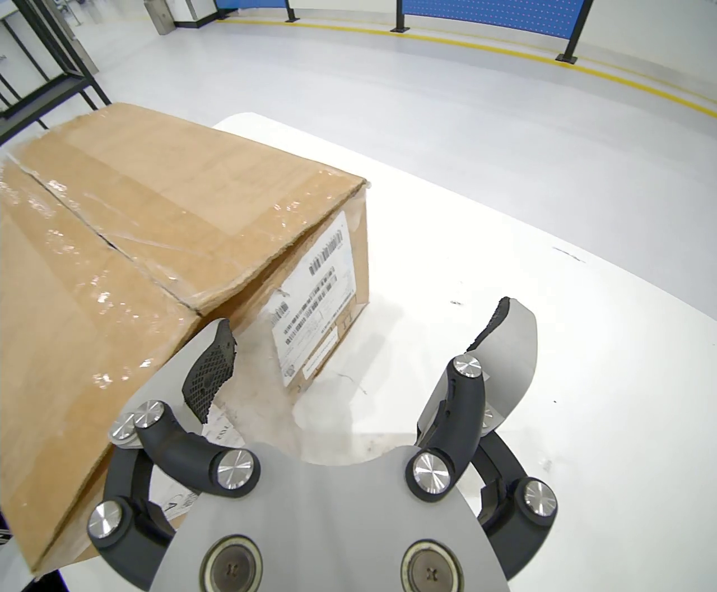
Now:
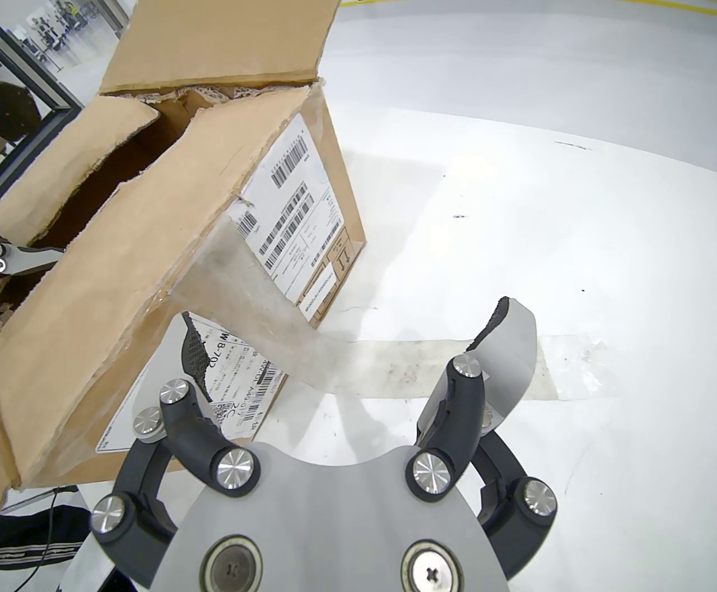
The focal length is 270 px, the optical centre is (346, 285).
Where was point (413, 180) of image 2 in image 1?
[420, 247]
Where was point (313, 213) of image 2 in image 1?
[333, 290]
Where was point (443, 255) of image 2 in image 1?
[440, 329]
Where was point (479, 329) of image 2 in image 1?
hidden
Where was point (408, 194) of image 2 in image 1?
[414, 260]
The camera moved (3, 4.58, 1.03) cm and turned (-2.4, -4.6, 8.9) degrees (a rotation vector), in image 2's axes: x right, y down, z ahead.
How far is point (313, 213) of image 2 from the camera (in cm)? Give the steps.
In image 1: (333, 290)
Lens distortion: small
Corrected for the turn = (333, 290) rotated by (2.4, 4.6, -8.9) degrees = (355, 279)
Shift in y = 279 - 213 = 66 px
Pixels from centre = 279 - 285 = -6 px
Depth = (focal length · move down - pixels from centre · move ahead) / shift = (270 · 4.58 - (-6) · 1.03) / 66 = (1236.6 - (-6.18)) / 66 = 1242.78 / 66 = 18.8 cm
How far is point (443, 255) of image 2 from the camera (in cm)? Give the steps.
In image 1: (440, 329)
Lens distortion: small
Corrected for the turn = (440, 329) rotated by (2.4, 4.6, -8.9) degrees = (469, 302)
Shift in y = 302 - 255 = 47 px
Pixels from centre = 302 - 285 = 17 px
Depth = (focal length · move down - pixels from centre · move ahead) / shift = (270 · 4.58 - 17 · 1.03) / 47 = (1236.6 - 17.51) / 47 = 1219.09 / 47 = 25.9 cm
